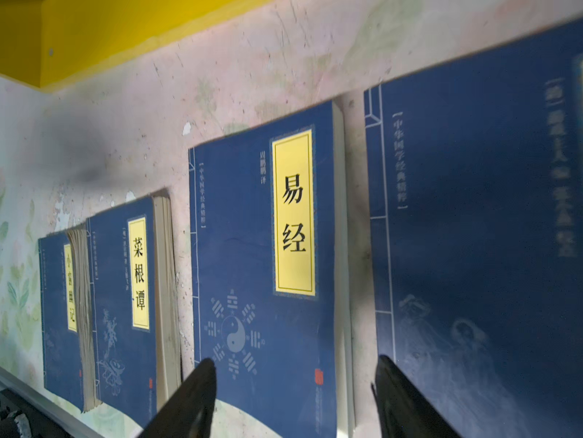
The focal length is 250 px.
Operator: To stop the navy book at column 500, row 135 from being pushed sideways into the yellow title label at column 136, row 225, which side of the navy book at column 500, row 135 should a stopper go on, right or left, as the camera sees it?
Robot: left
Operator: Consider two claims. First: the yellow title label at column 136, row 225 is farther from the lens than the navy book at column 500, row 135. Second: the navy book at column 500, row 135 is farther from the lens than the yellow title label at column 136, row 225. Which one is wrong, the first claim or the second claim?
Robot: the second claim
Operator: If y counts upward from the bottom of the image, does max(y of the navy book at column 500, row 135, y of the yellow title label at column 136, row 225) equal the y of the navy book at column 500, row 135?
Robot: yes
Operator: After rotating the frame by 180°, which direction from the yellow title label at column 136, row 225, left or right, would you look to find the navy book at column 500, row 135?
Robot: left
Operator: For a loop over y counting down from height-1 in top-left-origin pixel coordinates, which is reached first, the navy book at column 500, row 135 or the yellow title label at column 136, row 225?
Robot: the yellow title label
